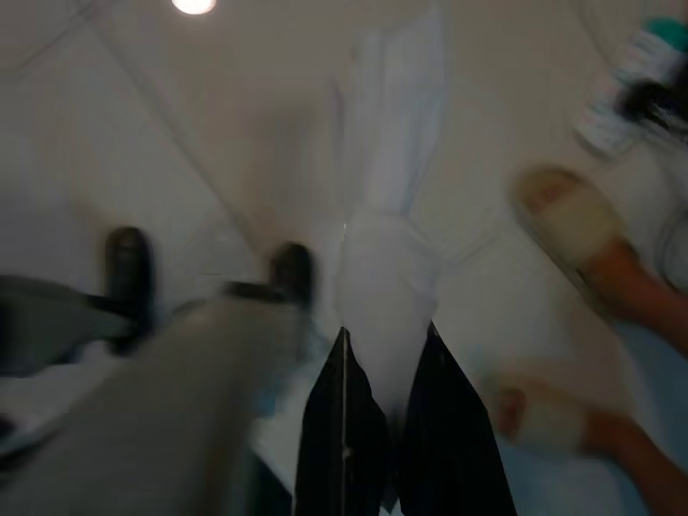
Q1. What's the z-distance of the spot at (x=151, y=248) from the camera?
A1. Approximately 27.1in.

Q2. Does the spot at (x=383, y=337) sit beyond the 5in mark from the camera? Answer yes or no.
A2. No.

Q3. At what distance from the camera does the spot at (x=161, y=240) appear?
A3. Approximately 27.0in.

